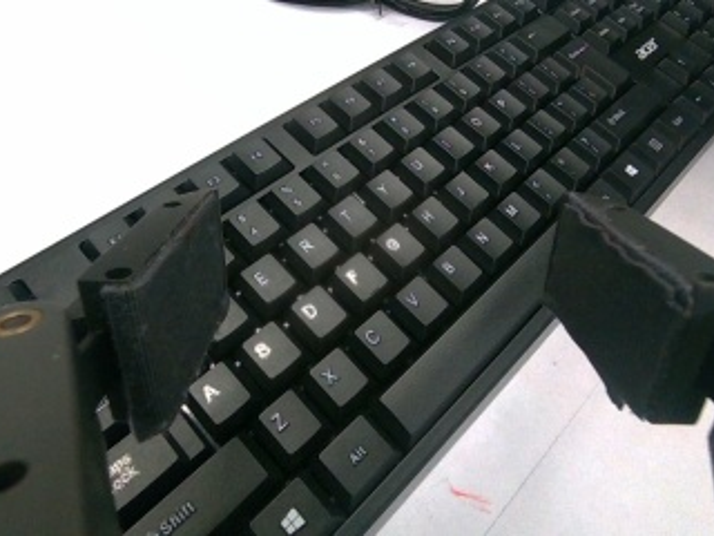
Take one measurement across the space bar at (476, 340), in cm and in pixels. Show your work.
Actual size ≈ 1.5 cm
Edges: (457, 321), (492, 355)
Size in pixels = sqrt((492 - 457)^2 + (355 - 321)^2) = 49 px
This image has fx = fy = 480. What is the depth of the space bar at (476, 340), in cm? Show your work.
Distance from the camera = focal length * actual size / size in pixels = 480 * 1.5 / 49 = 14.7 cm
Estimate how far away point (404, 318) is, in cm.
15.8
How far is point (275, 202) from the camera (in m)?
0.170
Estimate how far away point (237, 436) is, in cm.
13.2
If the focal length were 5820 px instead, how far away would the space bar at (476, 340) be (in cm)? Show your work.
Distance from the camera = focal length * actual size / size in pixels = 5820 * 1.5 / 49 = 178.2 cm
